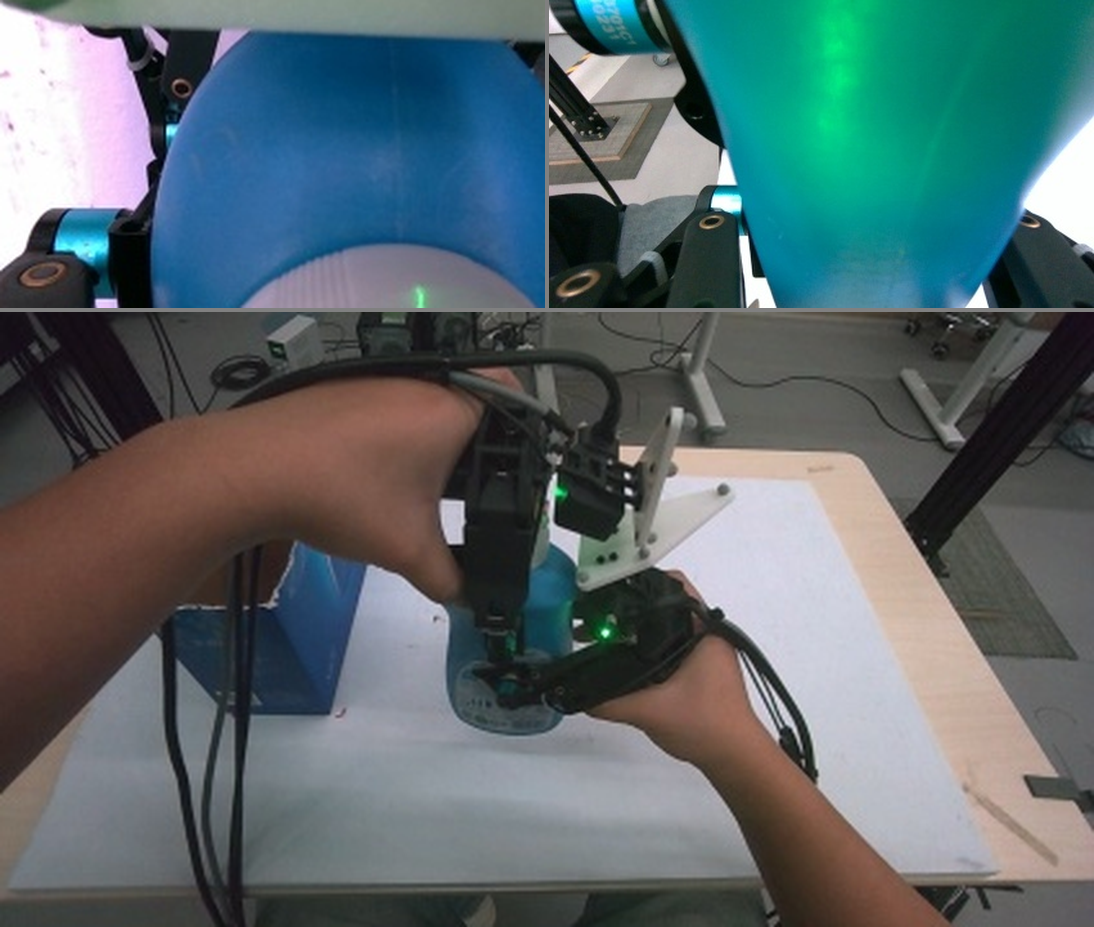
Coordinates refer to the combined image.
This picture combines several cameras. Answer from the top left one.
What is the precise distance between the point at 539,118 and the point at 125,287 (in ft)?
0.27

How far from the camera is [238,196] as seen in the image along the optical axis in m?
0.08

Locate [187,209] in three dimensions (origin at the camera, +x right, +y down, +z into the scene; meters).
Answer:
(-0.014, 0.009, 0.081)

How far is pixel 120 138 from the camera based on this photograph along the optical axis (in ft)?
0.98

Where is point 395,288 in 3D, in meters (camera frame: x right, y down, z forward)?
(0.016, 0.018, 0.062)

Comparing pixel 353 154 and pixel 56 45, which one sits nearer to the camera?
pixel 353 154

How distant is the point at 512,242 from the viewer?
0.07 meters

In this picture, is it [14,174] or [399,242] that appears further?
[14,174]

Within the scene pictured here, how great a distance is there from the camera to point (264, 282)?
0.07 meters

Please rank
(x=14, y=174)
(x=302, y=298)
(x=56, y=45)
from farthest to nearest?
1. (x=14, y=174)
2. (x=56, y=45)
3. (x=302, y=298)

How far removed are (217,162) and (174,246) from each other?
0.055ft

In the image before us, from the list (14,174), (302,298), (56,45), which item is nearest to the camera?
(302,298)

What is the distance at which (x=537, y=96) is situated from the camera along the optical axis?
8.0 centimetres

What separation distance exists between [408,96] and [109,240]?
0.06 metres

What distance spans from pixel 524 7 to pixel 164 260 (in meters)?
0.07

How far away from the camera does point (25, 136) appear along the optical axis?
0.30m

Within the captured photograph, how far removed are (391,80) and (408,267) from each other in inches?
1.11

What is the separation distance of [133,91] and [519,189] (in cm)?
25.3

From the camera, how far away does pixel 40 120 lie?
297 millimetres

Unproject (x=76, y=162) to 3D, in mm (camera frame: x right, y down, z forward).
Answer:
(-122, 6, 303)

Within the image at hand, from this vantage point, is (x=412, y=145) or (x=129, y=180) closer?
(x=412, y=145)

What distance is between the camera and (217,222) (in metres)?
0.08

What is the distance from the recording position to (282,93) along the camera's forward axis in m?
0.08
